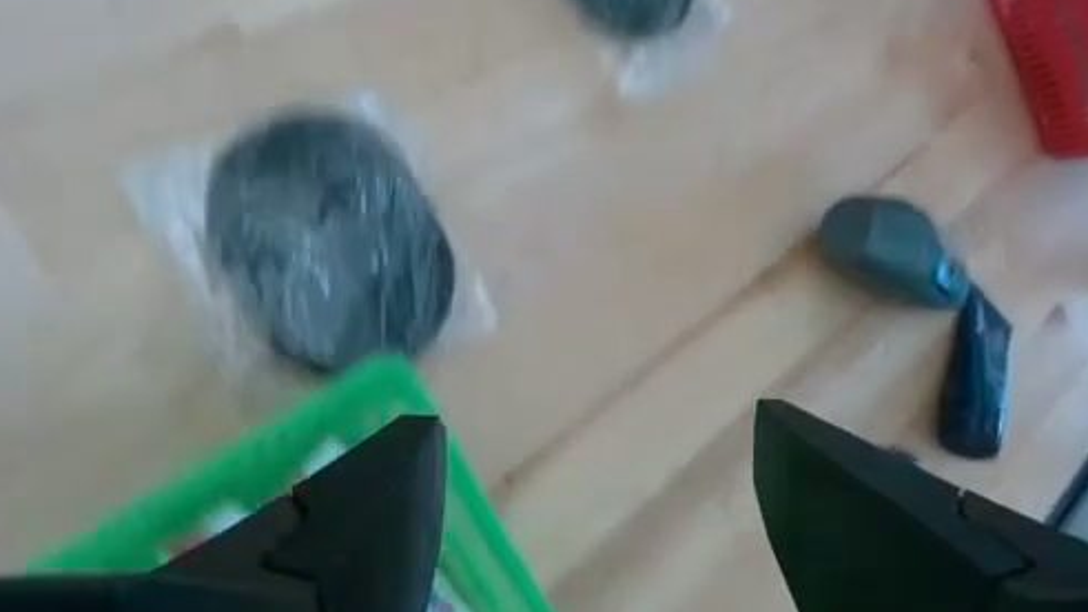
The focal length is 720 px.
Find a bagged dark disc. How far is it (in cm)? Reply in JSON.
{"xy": [329, 245], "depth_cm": 25.3}
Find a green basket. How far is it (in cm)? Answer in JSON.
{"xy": [377, 393], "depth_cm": 21.0}
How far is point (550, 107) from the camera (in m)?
0.309
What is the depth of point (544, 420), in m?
0.289
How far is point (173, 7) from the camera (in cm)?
24.6
